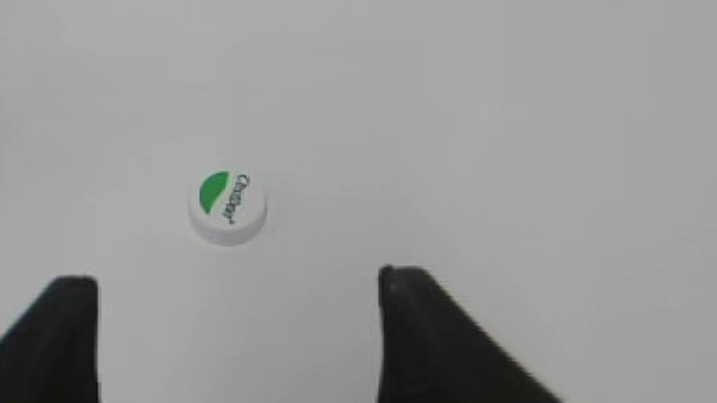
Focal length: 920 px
Determine the axial distance between the fingertips and the white cap. A rough figure will do. Tell me briefly. -> 221 millimeters or so.
